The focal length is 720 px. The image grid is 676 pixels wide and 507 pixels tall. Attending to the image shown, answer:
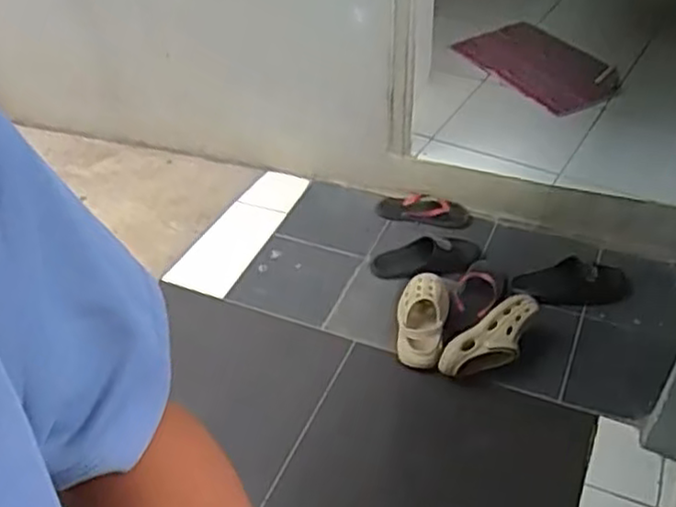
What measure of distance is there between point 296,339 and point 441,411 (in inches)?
16.52

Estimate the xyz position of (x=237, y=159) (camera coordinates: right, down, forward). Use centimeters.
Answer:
(-33.8, -31.5, 241.4)

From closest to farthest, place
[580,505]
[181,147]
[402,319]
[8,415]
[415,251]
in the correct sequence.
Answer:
[8,415] < [580,505] < [402,319] < [415,251] < [181,147]

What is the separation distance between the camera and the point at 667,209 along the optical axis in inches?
80.14

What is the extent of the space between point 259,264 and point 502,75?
121.0 centimetres

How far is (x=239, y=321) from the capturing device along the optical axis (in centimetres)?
190.2

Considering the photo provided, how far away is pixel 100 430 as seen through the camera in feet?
1.018

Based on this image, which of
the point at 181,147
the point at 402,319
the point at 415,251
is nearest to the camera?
the point at 402,319

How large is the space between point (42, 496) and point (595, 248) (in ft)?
6.555

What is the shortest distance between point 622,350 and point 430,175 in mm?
774

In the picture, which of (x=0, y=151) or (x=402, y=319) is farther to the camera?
(x=402, y=319)

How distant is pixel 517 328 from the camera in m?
1.709

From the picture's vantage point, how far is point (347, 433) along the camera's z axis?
1729 mm

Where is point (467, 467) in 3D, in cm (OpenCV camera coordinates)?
(29.5, 49.0, 162.6)

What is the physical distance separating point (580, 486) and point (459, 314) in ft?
1.836

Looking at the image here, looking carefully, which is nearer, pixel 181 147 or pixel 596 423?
pixel 596 423

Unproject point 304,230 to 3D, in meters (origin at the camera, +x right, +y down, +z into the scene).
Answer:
(-0.101, -0.067, 2.169)

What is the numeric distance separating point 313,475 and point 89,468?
1.432 meters

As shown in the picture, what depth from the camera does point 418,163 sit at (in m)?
2.207

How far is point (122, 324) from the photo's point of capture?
0.304 meters

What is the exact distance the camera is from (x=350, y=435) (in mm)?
1726

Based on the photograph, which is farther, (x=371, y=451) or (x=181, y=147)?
(x=181, y=147)

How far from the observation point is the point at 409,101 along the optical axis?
2271 mm
